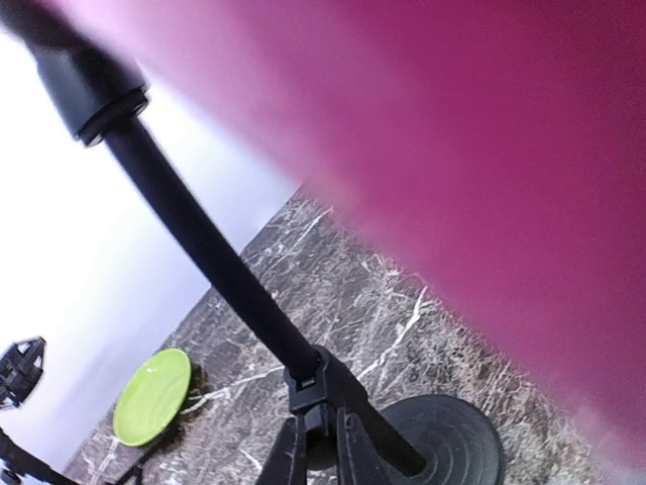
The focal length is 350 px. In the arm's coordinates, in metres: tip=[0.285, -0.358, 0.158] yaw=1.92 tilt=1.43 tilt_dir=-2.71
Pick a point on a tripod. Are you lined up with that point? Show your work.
Tripod: at (429, 439)
Spot straight below the gripper: (328, 432)
Offset right in the image ≈ 0.007 m
Offset up in the image ≈ 0.042 m (as if seen from straight overhead; perspective puts the point's pixel below the landing spot)
Image right, in the arm's axes = (cos(yaw), sin(yaw)) = (cos(1.92), sin(1.92)) = (-0.342, 0.940)
Image up, in the arm's axes = (-sin(yaw), cos(yaw)) = (-0.940, -0.342)
Move = offset right * image right + offset up * image up = 0.007 * (-0.342, 0.940) + 0.042 * (-0.940, -0.342) = (-0.042, -0.008) m
New position = tip + move = (0.285, -0.358) + (-0.042, -0.008) = (0.243, -0.366) m
Distance to move = sqrt((-0.042)^2 + (-0.008)^2) = 0.043 m
Lined up (within 0.02 m)? 0.043 >= 0.02, so no
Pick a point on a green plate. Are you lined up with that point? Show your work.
Green plate: at (153, 396)
Spot straight below the gripper: (328, 432)
Offset right in the image ≈ -0.332 m
Offset up in the image ≈ 0.171 m
Image right, in the arm's axes = (cos(yaw), sin(yaw)) = (cos(1.92), sin(1.92)) = (-0.342, 0.940)
Image up, in the arm's axes = (-sin(yaw), cos(yaw)) = (-0.940, -0.342)
Move = offset right * image right + offset up * image up = -0.332 * (-0.342, 0.940) + 0.171 * (-0.940, -0.342) = (-0.047, -0.371) m
New position = tip + move = (0.285, -0.358) + (-0.047, -0.371) = (0.238, -0.729) m
Distance to move = sqrt((-0.047)^2 + (-0.371)^2) = 0.374 m
Lined up (within 0.02 m)? 0.374 >= 0.02, so no
